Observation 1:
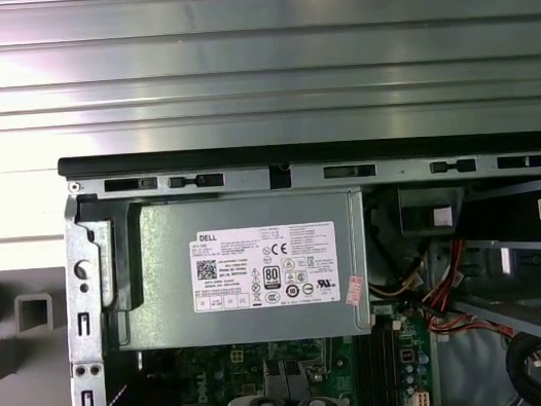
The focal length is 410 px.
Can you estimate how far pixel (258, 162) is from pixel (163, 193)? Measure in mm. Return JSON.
{"value_mm": 51}
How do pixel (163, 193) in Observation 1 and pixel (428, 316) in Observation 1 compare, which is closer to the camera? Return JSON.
{"value": "pixel (163, 193) in Observation 1"}
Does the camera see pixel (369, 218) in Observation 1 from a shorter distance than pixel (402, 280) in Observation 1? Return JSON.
{"value": false}
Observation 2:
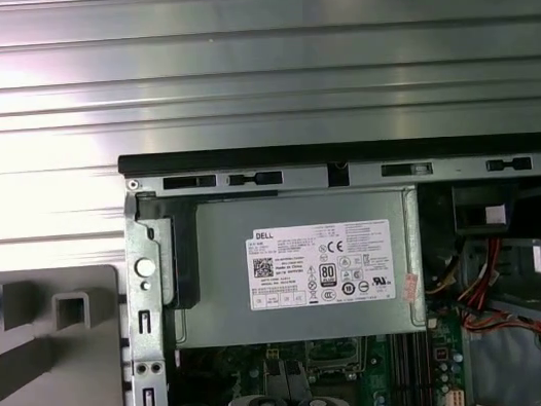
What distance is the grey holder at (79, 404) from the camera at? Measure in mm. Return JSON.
{"value_mm": 346}
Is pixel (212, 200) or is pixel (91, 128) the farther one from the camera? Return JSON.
{"value": "pixel (91, 128)"}
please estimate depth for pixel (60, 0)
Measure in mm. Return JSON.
{"value_mm": 383}
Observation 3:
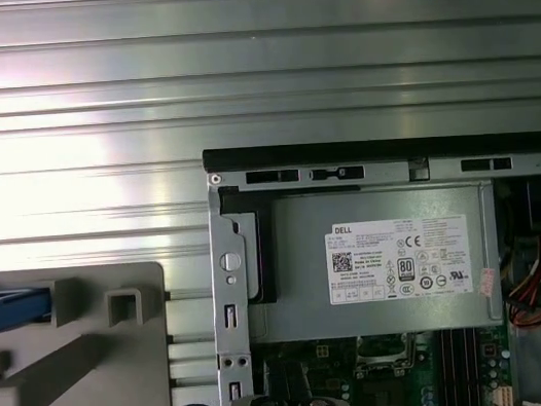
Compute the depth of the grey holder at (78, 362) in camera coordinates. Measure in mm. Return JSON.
{"value_mm": 313}
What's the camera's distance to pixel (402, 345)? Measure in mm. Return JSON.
{"value_mm": 351}
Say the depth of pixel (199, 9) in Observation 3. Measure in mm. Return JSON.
{"value_mm": 390}
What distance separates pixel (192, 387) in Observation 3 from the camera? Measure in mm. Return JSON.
{"value_mm": 359}
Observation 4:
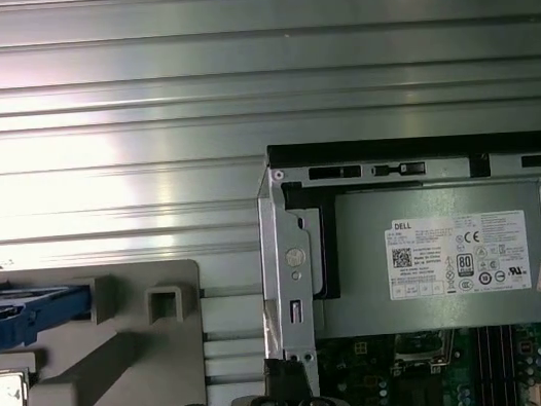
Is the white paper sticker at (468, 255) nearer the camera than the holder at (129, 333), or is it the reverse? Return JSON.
{"value": "white paper sticker"}
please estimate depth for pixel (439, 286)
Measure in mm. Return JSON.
{"value_mm": 219}
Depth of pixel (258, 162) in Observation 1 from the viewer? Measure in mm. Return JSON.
{"value_mm": 209}
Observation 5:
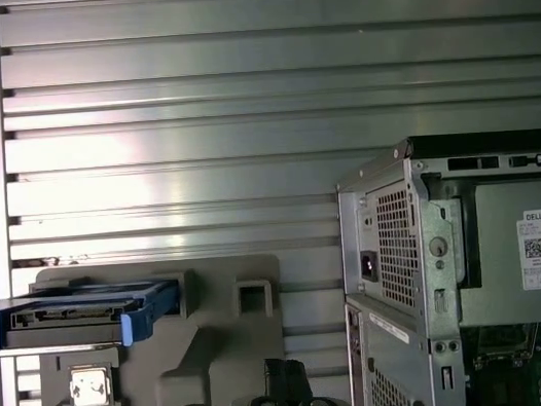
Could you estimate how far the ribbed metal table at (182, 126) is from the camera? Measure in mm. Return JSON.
{"value_mm": 378}
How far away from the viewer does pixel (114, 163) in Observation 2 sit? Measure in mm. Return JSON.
{"value_mm": 373}
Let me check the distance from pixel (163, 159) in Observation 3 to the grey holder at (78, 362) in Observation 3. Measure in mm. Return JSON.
{"value_mm": 189}
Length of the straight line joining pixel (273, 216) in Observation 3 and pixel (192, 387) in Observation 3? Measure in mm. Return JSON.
{"value_mm": 227}
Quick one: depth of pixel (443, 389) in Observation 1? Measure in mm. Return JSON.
{"value_mm": 365}
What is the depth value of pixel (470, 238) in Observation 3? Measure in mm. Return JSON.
{"value_mm": 223}
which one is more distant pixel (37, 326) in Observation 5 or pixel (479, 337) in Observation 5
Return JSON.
{"value": "pixel (479, 337) in Observation 5"}
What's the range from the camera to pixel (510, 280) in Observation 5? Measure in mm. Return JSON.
{"value_mm": 220}
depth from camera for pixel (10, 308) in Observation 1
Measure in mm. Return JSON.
{"value_mm": 349}
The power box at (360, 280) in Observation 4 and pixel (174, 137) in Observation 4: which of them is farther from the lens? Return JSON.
{"value": "pixel (174, 137) in Observation 4"}
